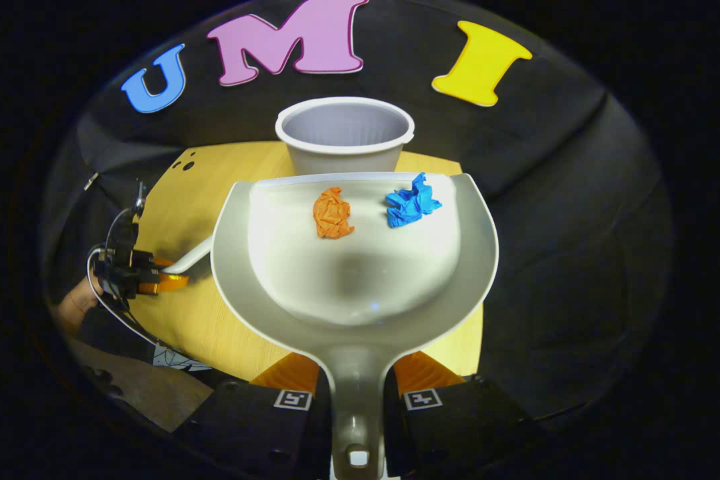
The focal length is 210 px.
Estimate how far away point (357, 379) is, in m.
0.09
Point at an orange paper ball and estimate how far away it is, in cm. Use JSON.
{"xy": [332, 213], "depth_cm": 17.8}
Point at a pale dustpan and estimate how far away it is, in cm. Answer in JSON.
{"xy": [355, 280], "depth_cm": 16.6}
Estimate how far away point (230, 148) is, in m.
0.60
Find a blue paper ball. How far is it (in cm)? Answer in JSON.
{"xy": [412, 202], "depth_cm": 16.9}
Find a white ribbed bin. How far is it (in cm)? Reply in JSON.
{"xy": [345, 133], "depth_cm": 42.4}
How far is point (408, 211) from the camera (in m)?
0.17
